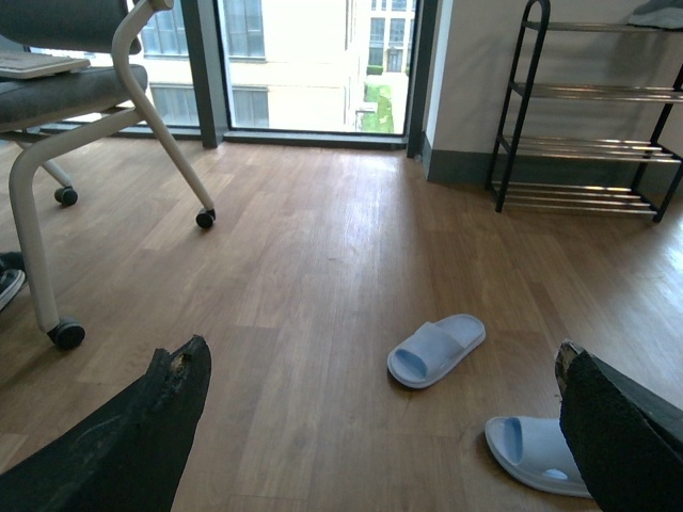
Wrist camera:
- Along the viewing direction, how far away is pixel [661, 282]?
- ~0.950 m
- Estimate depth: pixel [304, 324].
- ~0.834 m
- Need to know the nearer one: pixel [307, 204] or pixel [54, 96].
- pixel [54, 96]
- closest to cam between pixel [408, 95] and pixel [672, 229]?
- pixel [672, 229]
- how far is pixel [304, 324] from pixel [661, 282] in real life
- ~0.805 m
